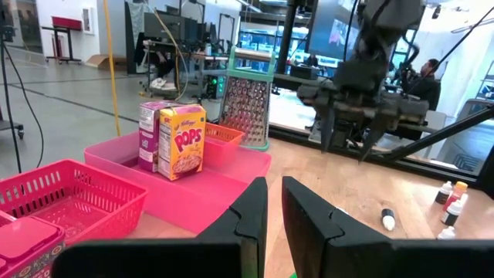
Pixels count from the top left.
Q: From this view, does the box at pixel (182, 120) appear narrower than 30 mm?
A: No
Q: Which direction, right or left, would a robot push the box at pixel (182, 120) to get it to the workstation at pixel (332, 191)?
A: Right
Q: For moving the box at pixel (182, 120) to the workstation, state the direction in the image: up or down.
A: Down
